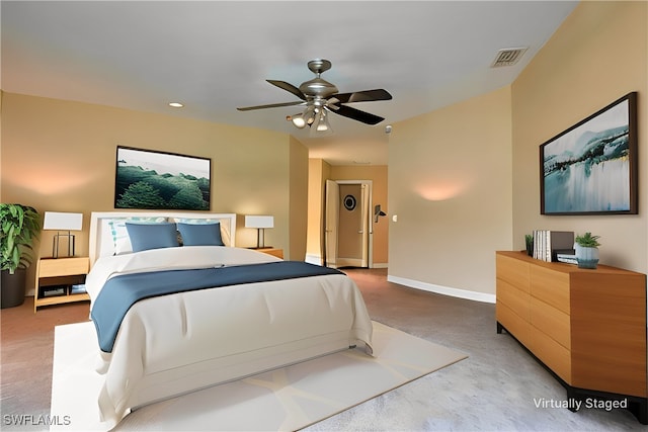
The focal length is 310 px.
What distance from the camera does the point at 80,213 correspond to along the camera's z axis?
3879 millimetres

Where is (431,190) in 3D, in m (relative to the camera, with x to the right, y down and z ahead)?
(1.65, -0.39, 4.81)

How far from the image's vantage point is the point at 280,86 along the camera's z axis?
2.63m

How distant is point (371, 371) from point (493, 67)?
327 centimetres

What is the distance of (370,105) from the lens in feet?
14.4

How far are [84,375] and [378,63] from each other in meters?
3.56

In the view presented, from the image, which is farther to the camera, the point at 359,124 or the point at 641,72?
the point at 359,124

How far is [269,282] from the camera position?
2.33m

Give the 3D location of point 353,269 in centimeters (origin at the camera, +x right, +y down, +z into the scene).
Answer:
(70, 126, 737)

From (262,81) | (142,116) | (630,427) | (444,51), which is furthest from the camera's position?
(142,116)

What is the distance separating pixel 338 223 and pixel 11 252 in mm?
6144

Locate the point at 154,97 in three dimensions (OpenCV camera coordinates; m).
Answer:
(-2.17, -1.52, 4.03)

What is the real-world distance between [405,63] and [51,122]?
4.38 meters

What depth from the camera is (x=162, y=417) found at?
171 cm

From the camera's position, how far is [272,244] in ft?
18.3

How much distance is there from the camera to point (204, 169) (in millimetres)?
4965

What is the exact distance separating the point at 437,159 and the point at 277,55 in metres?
2.85

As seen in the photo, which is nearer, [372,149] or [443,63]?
[443,63]

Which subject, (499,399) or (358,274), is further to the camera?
(358,274)

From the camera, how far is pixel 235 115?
4.75 metres

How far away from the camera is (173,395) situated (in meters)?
1.86

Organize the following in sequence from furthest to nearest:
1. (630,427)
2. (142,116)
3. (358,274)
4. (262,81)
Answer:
(358,274), (142,116), (262,81), (630,427)

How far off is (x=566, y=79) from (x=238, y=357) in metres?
3.38
